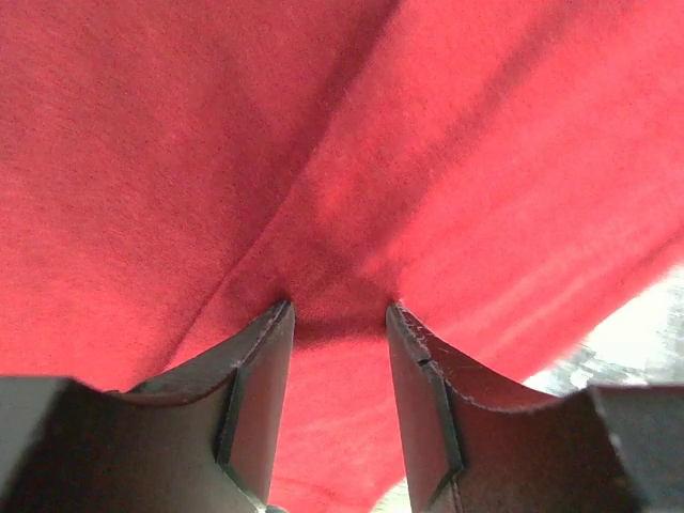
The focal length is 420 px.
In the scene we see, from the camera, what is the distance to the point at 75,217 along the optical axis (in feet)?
0.39

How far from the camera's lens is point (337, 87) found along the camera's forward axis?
10.5cm

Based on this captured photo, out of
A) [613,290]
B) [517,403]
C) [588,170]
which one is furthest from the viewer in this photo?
[613,290]

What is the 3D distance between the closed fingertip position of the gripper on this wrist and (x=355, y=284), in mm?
14

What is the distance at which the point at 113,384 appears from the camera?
160 millimetres

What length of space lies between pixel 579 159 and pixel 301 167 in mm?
83

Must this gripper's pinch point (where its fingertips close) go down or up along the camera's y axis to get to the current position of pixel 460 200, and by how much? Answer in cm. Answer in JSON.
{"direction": "up", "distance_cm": 3.8}

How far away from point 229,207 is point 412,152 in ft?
0.18

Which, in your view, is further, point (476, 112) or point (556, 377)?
point (556, 377)

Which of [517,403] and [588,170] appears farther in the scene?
[588,170]

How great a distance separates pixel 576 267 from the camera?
5.78 inches

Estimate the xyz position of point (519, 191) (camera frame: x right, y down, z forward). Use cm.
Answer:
(5.5, -2.1, 12.9)

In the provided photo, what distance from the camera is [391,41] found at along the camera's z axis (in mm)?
97

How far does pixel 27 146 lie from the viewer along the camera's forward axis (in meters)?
0.11

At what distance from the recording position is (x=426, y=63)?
103 mm

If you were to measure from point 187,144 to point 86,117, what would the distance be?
0.03 meters

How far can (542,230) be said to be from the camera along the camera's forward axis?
0.452 ft

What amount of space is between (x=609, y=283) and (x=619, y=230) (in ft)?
0.08

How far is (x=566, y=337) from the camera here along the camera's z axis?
6.62 inches

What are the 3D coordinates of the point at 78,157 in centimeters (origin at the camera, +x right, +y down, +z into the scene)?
(-7.1, -2.7, 11.0)

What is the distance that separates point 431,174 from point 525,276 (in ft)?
0.18

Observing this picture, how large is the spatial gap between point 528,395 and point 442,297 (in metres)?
0.08

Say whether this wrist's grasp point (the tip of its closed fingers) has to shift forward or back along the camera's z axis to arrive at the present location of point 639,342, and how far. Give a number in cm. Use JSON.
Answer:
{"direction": "forward", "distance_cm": 2.3}

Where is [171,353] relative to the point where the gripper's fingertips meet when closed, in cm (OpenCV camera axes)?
(-6.1, 1.5, 0.3)

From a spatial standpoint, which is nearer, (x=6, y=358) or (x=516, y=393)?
(x=516, y=393)

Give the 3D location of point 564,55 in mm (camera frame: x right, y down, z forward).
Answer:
(56, -52, 104)

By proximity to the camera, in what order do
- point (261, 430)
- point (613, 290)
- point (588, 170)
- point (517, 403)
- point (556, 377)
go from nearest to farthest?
1. point (517, 403)
2. point (261, 430)
3. point (588, 170)
4. point (613, 290)
5. point (556, 377)
